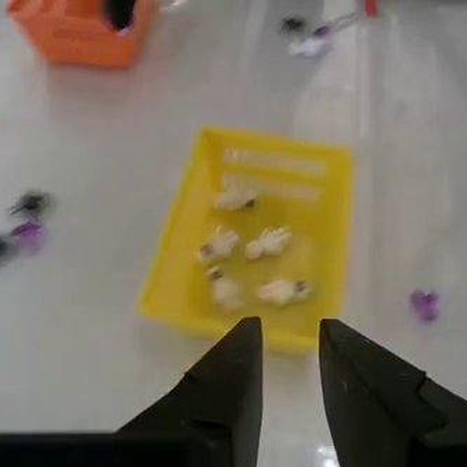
- How far do you have to raise or lower the gripper, in its own frame, to point straight at the yellow basket at (285, 168), in centimetres?
- Up 0.2 cm
- is the black spider at (31, 205) more right than the gripper fingers
True or false?
- False
- What is the depth gap between the gripper fingertips and the black spider at (31, 205), along the approach direction only, in centimetres?
- Around 25.6 cm
- side-to-side offset of the small purple trinket at (423, 298) from fingertips
Measure in centimetres.
- Right 11.3 cm
